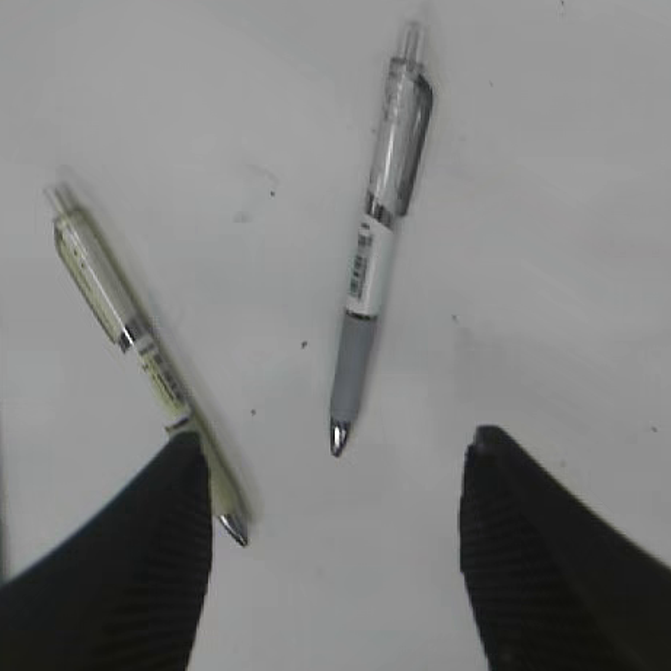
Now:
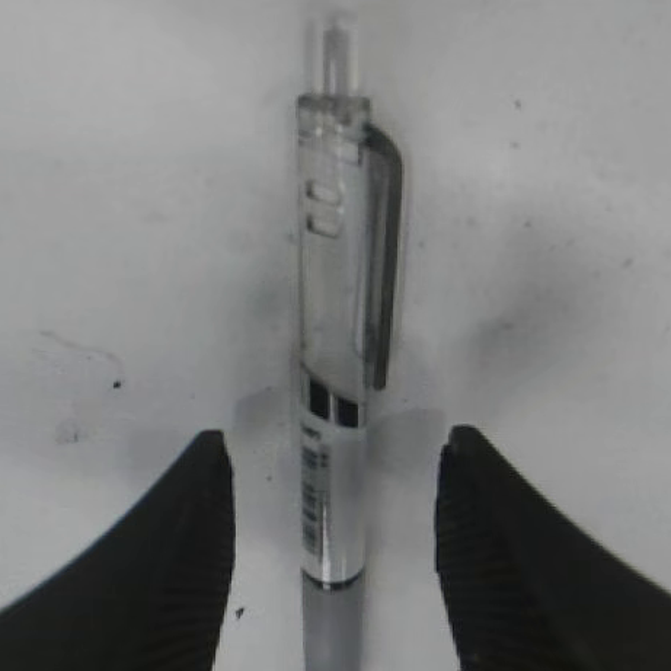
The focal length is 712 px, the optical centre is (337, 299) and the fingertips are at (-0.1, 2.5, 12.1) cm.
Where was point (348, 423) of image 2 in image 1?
[386, 224]
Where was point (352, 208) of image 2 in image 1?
[407, 112]
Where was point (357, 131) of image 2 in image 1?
[415, 76]
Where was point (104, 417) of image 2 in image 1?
[261, 210]
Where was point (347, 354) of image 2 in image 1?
[391, 188]
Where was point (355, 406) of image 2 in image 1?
[391, 217]
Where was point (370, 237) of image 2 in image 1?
[412, 132]
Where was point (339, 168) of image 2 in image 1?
[405, 92]
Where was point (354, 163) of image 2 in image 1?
[411, 91]
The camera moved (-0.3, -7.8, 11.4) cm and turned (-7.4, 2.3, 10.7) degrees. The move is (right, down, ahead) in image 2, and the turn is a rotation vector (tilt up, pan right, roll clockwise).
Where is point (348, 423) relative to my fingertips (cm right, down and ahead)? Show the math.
In image 1: (386, 224)
Lens distortion: small
With the camera's turn undone = (386, 224) rotated by (7.4, -2.3, -10.7) degrees = (334, 125)
Disparity in y = 125 − 423 = -298 px
Pixels from centre = 125 − 299 = -174 px
Depth = (focal length × move down − pixels from centre × move ahead) / disparity = (712 × (-7.8) − (-174) × 11.4) / (-298) = (-5553.6 − (-1983.6)) / (-298) = -3570 / (-298) = 12.0 cm
Right of the camera = (x − centre x) × depth / focal length = (348 − 337) × 12.0 / 712 = 0.2 cm
Down from the camera = (y − centre y) × depth / focal length = (423 − 299) × 12.0 / 712 = 2.1 cm
From the fingertips = (right, down, depth) − fingertips = (0.2, 2.1, 12.0) − (-0.1, 2.5, 12.1) = (0.3, -0.4, -0.1) cm
If I closed now, would that point be between the fingertips? yes
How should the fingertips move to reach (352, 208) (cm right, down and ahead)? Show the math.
In image 1: (407, 112)
Lens distortion: small
With the camera's turn undone = (407, 112) rotated by (7.4, -2.3, -10.7) degrees = (335, 3)
Disparity in y = 3 − 208 = -205 px
Pixels from centre = 3 − 299 = -296 px
Depth = (focal length × move down − pixels from centre × move ahead) / disparity = (712 × (-7.8) − (-296) × 11.4) / (-205) = (-5553.6 − (-3374.4)) / (-205) = -2179.2 / (-205) = 10.6 cm
Right of the camera = (x − centre x) × depth / focal length = (352 − 337) × 10.6 / 712 = 0.2 cm
Down from the camera = (y − centre y) × depth / focal length = (208 − 299) × 10.6 / 712 = -1.4 cm
From the fingertips = (right, down, depth) − fingertips = (0.2, -1.4, 10.6) − (-0.1, 2.5, 12.1) = (0.3, -3.9, -1.5) cm
If I closed now, would that point be between the fingertips? no
